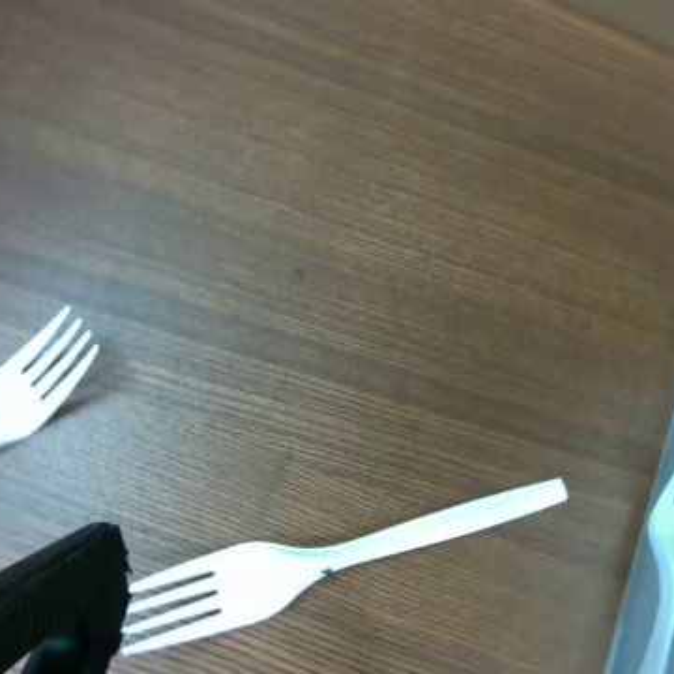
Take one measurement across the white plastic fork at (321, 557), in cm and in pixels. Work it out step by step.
Physical size ≈ 14.7 cm
Edges: (188, 602), (558, 479)
Size in the image = √((558 − 188)² + (602 − 479)²) = 390 px
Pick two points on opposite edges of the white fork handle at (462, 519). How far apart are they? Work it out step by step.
Physical size ≈ 9.8 cm
Edges: (332, 560), (564, 488)
Size in the image = √((564 − 332)² + (560 − 488)²) = 243 px
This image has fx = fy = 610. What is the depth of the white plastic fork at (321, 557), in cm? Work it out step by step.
Distance from the camera = focal length × physical size / size in the image = 610 × 14.7 / 390 = 23.0 cm
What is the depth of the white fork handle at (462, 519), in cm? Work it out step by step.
Distance from the camera = focal length × physical size / size in the image = 610 × 9.8 / 243 = 24.6 cm
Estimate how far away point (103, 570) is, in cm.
8.9
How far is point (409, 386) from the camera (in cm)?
25.2
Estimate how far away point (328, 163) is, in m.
0.279
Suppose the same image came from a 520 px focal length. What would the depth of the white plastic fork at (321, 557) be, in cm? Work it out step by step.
Distance from the camera = focal length × physical size / size in the image = 520 × 14.7 / 390 = 19.6 cm
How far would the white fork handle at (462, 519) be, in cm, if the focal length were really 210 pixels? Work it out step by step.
Distance from the camera = focal length × physical size / size in the image = 210 × 9.8 / 243 = 8.5 cm
